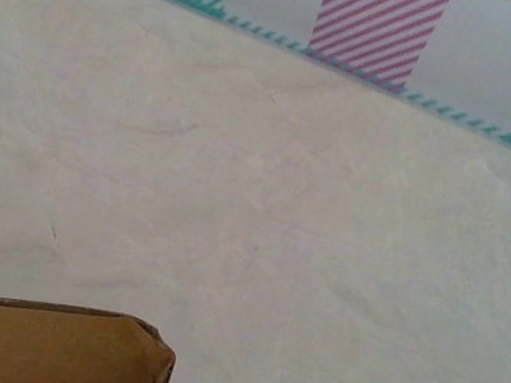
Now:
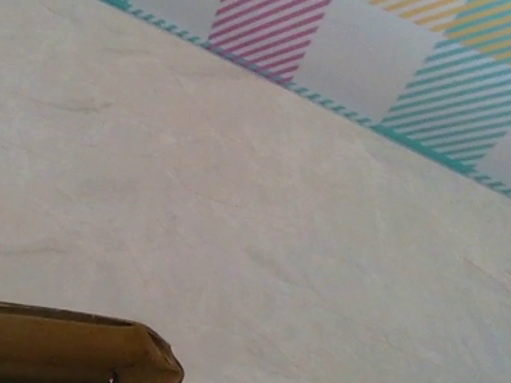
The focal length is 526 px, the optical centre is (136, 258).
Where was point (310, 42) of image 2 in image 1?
[425, 44]
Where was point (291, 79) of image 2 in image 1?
[403, 85]
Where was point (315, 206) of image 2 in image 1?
[419, 235]
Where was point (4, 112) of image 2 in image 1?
[90, 138]
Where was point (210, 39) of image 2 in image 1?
[311, 45]
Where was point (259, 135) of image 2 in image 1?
[358, 154]
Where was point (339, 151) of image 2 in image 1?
[454, 170]
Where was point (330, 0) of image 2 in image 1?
out of view
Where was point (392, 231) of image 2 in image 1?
out of view
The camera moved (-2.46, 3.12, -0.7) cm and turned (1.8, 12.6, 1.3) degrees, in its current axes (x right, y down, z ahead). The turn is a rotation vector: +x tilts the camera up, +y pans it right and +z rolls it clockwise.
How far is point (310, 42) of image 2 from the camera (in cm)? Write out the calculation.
Same point in image 1: (425, 44)
Lens distortion: small
Corrected for the turn = (425, 44) rotated by (-1.8, -12.6, -1.3) degrees = (282, 76)
Shift in y = 76 − 42 = 34 px
Pixels from centre = 76 − 258 = -182 px
Depth = (focal length × move down − pixels from centre × move ahead) ÷ shift = (526 × 3.12 − (-182) × (-0.7)) ÷ 34 = (1641.12 − 127.4) ÷ 34 = 1513.72 ÷ 34 = 44.5 cm
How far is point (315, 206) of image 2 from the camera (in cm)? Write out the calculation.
Same point in image 1: (419, 235)
Lens distortion: small
Corrected for the turn = (419, 235) rotated by (-1.8, -12.6, -1.3) degrees = (283, 248)
Shift in y = 248 − 206 = 42 px
Pixels from centre = 248 − 258 = -10 px
Depth = (focal length × move down − pixels from centre × move ahead) ÷ shift = (526 × 3.12 − (-10) × (-0.7)) ÷ 42 = (1641.12 − 7) ÷ 42 = 1634.12 ÷ 42 = 38.9 cm
